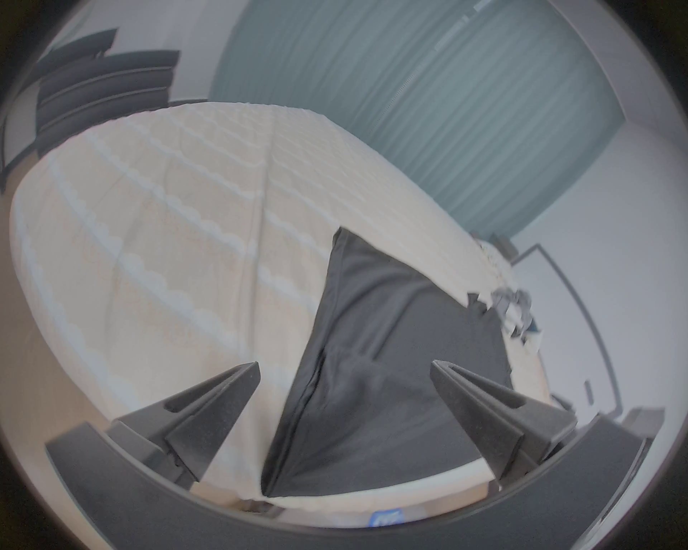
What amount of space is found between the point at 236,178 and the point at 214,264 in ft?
0.50

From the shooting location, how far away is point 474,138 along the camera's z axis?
1.08 m

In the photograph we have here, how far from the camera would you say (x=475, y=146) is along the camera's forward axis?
3.701 feet

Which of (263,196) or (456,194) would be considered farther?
(456,194)

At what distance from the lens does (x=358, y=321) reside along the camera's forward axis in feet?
0.65

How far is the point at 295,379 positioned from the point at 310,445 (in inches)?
2.04

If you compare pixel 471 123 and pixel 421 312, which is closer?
pixel 421 312

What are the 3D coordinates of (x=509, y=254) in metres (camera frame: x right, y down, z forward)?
(1.633, -0.209, 1.452)

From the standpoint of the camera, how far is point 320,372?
0.14 meters

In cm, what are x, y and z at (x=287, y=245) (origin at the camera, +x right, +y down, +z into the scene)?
(-6.5, -3.5, 21.1)

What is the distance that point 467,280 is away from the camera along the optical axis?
1.834 ft

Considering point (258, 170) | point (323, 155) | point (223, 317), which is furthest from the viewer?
point (323, 155)

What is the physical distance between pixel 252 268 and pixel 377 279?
0.16 meters

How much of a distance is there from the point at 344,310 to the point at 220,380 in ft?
0.46

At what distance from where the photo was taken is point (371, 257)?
0.914 feet

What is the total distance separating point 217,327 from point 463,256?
87.4 centimetres

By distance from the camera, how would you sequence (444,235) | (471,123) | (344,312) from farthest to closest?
1. (471,123)
2. (444,235)
3. (344,312)

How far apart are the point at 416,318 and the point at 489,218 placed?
1932 mm

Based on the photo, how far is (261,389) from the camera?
0.12 m

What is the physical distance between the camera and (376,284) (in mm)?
252

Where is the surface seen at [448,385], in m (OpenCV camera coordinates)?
(0.047, 0.050, 0.070)

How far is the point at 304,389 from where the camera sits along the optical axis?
0.13 meters

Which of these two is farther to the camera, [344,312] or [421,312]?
[421,312]
